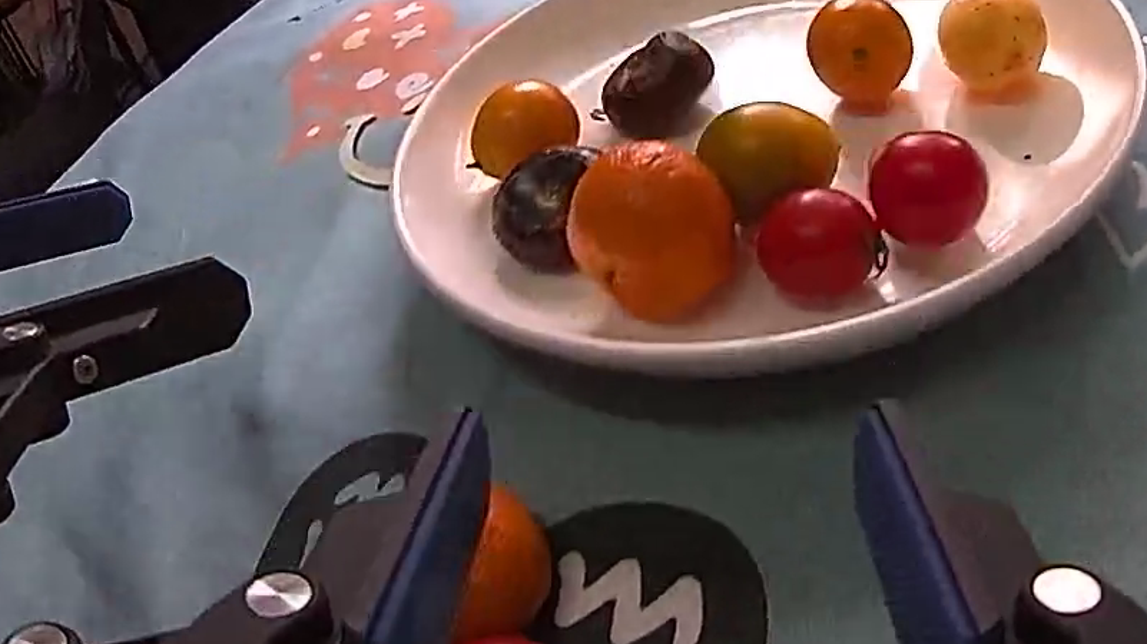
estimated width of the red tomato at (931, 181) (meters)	0.032
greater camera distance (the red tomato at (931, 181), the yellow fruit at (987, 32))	yellow fruit
